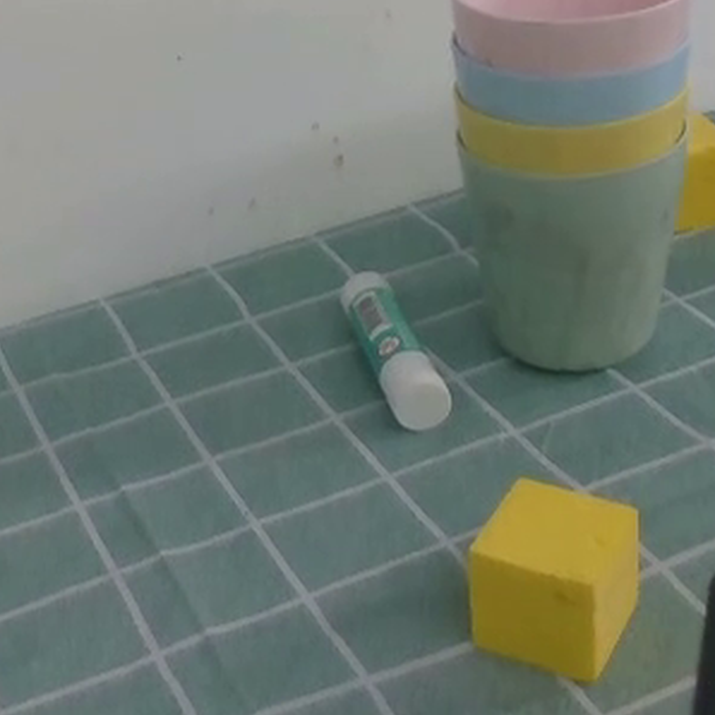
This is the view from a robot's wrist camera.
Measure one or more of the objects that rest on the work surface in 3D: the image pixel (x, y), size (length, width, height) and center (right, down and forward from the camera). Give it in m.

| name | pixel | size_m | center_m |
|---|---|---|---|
| yellow cube | [553, 574] | [0.039, 0.036, 0.038] | [0.057, 0.066, 0.424] |

